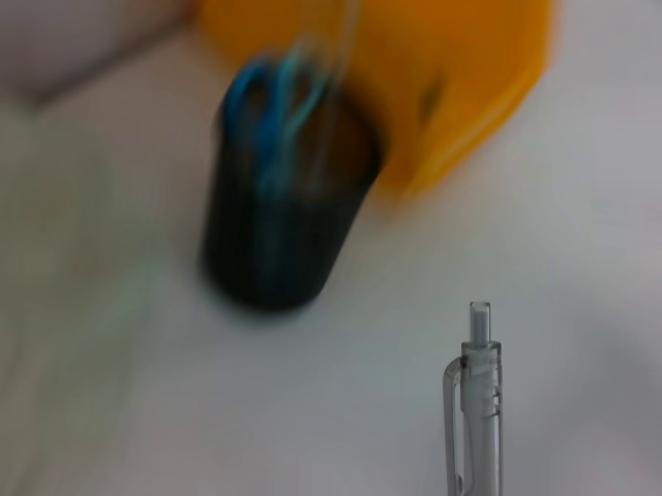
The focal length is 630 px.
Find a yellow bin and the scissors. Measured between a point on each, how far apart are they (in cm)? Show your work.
Yellow bin: pixel (442, 87), depth ~ 33.6 cm
Scissors: pixel (274, 124), depth ~ 28.5 cm
Difference across the image ~ 9.0 cm
Depth difference = 33.6 - 28.5 = 5.1 cm
Distance = sqrt(difference across the image**2 + depth difference**2) = sqrt(9.0**2 + 5.1**2) = 10.3 cm
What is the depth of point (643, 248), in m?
0.43
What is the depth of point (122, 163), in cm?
37.5
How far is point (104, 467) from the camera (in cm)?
29.5
